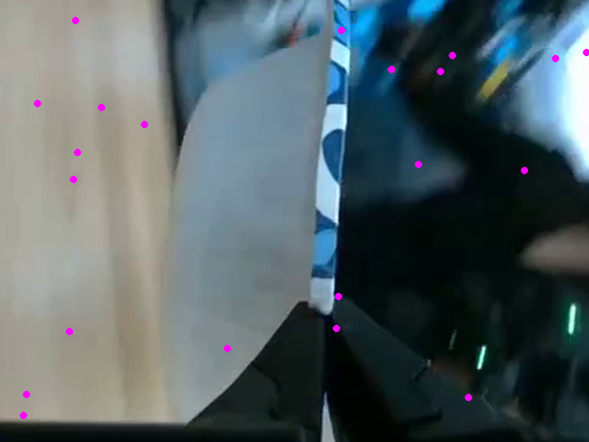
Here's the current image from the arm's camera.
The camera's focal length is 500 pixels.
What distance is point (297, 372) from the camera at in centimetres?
About 7.0 cm

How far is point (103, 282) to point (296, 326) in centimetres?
About 23.6 cm

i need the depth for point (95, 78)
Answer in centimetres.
About 30.8 cm

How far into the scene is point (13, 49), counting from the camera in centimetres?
About 24.4 cm

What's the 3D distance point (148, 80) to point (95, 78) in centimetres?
About 6.4 cm

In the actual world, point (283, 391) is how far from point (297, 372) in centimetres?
About 0.6 cm

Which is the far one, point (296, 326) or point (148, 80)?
Point (148, 80)

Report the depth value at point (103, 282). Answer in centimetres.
About 29.3 cm

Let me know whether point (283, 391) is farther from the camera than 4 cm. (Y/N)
Y

